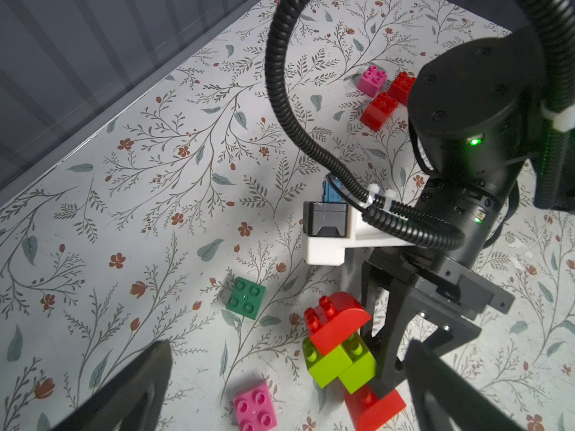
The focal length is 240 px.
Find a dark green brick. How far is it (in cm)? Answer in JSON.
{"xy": [246, 297], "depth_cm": 24.3}
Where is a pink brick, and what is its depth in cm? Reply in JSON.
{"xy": [255, 408], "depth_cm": 21.2}
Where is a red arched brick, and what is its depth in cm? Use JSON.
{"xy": [339, 324], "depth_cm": 18.7}
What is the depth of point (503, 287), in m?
0.287
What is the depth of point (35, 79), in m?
0.279
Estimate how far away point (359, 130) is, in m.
0.356
